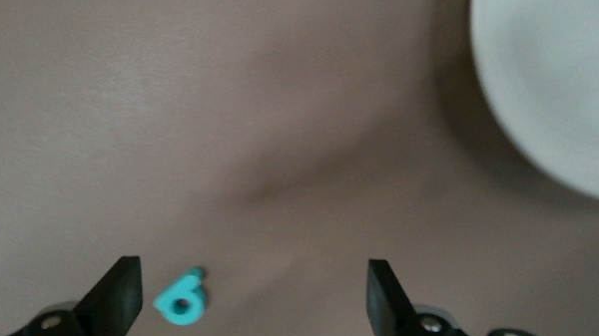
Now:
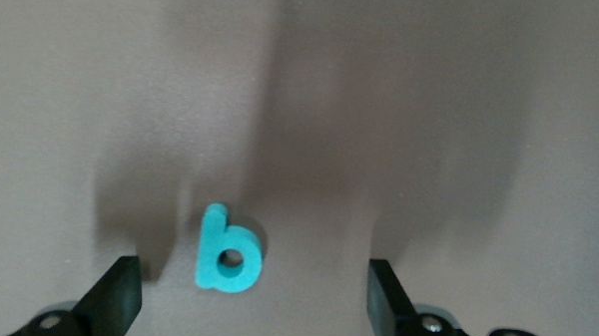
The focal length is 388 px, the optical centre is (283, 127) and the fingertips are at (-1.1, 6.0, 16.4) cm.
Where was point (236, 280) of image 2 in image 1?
[183, 317]
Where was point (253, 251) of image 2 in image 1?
[198, 302]
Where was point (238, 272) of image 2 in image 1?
[185, 312]
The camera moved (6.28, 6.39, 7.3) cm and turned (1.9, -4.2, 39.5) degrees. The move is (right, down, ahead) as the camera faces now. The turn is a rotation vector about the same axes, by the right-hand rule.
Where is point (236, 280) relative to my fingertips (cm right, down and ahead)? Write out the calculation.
Same point in image 1: (183, 317)
Lens distortion: small
Without the rotation = (183, 317) rotated by (-1.9, 4.2, -39.5) degrees = (358, 343)
Shift in x = 358 − 236 = 122 px
Pixels from centre = 358 − 283 = 75 px
Depth = (focal length × move right − pixels from centre × move ahead) / shift = (388 × 6.28 − 75 × 7.3) / 122 = (2436.64 − 547.5) / 122 = 1889.14 / 122 = 15.5 cm
Right of the camera = (x − centre x) × depth / focal length = (236 − 283) × 15.5 / 388 = -1.9 cm
Down from the camera = (y − centre y) × depth / focal length = (280 − 127) × 15.5 / 388 = 6.1 cm
From the fingertips = (right, down, depth) − fingertips = (-1.9, 6.1, 15.5) − (-1.1, 6.0, 16.4) = (-0.8, 0.1, -0.9) cm
Would the fingertips close on that exact spot? yes
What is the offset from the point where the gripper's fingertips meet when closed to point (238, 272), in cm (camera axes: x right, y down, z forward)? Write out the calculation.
Same point in image 1: (185, 312)
Lens distortion: small
Without the rotation = (185, 312) rotated by (-1.9, 4.2, -39.5) degrees = (357, 338)
Shift in x = 357 − 238 = 119 px
Pixels from centre = 357 − 283 = 74 px
Depth = (focal length × move right − pixels from centre × move ahead) / shift = (388 × 6.28 − 74 × 7.3) / 119 = (2436.64 − 540.2) / 119 = 1896.44 / 119 = 15.9 cm
Right of the camera = (x − centre x) × depth / focal length = (238 − 283) × 15.9 / 388 = -1.8 cm
Down from the camera = (y − centre y) × depth / focal length = (272 − 127) × 15.9 / 388 = 5.9 cm
From the fingertips = (right, down, depth) − fingertips = (-1.8, 5.9, 15.9) − (-1.1, 6.0, 16.4) = (-0.7, -0.1, -0.5) cm
Would the fingertips close on that exact spot? yes
